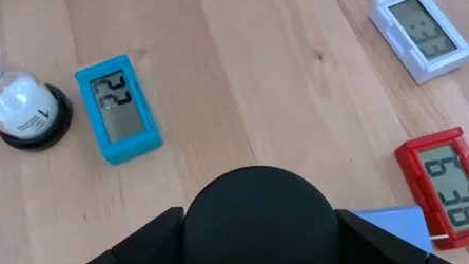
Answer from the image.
**Question:** Someone who gets it wrong says the red clock at pixel <453, 186> is on which side of the gripper in the camera view, left or right? Return JSON.
**Answer:** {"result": "left"}

**Question:** In a horizontally flipped copy of this photo, is the white clock at pixel <422, 32> to the right or left of the blue clock at pixel <118, 104>? Return JSON.
**Answer:** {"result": "left"}

**Question:** Moving sideways at a steady speed, the white clock at pixel <422, 32> would exit the picture quickest by heading which way, left or right? Return JSON.
**Answer:** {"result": "right"}

**Question:** Measuring horizontal pixel position from the image's left edge, is the blue clock at pixel <118, 104> nearer to that edge than the red clock at pixel <453, 186>? Return JSON.
**Answer:** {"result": "yes"}

**Question:** Ranking the objects by how close they appear to the image's bottom edge, closest first, does the blue clock at pixel <118, 104> rank above the red clock at pixel <453, 186>? Return JSON.
**Answer:** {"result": "no"}

